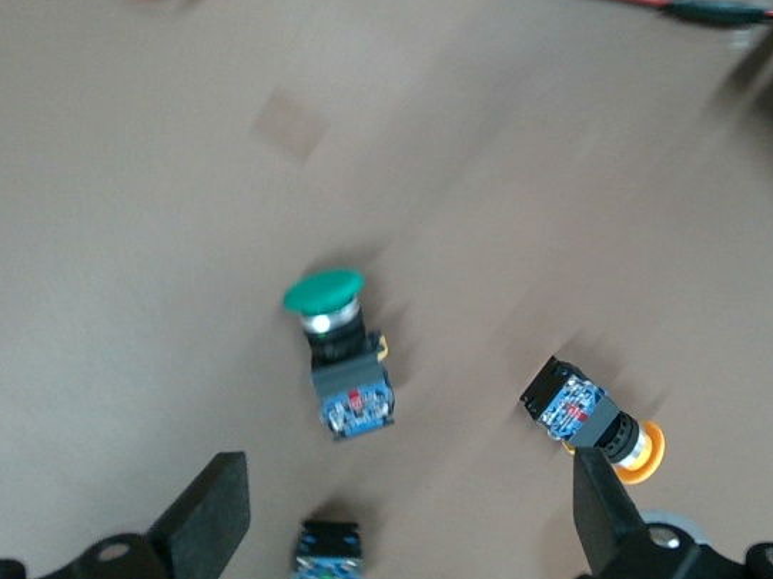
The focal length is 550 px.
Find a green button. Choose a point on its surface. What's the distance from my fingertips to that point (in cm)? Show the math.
Where the fingertips would meet: at (414, 461), depth ≈ 16.4 cm
Green button: at (323, 293), depth ≈ 25.9 cm
Forward = object depth − fingertip depth = 25.9 − 16.4 = 9.5 cm
Right of the fingertips ≈ -4.9 cm
Down from the fingertips ≈ -4.3 cm
Distance = √(forward² + right² + down²) = √(9.5² + (-4.9)² + (-4.3)²) = 11.5 cm
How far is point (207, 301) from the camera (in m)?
0.27
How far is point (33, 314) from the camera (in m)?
0.26
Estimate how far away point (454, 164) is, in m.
0.28
